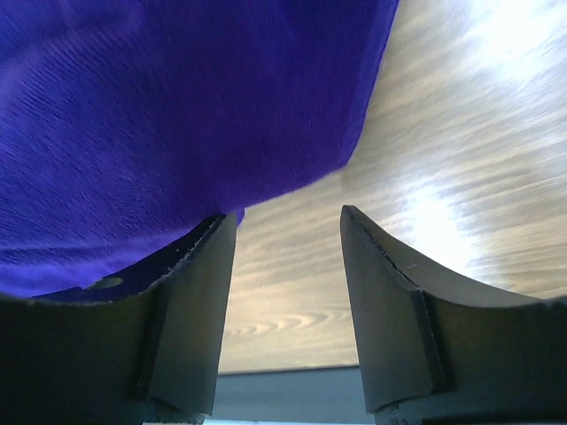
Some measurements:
I want to know how far the point at (475,129) is from the point at (408,23). [cm] Number only.
4.5
Distance between the point at (207,199) and the point at (120,184) please
[cm] Number only.
3.8
Estimate how far from the lens the point at (70,204) is. [cm] Number only.
15.3
For this image, is the point at (120,184) less than 9 centimeters away from the camera?
no
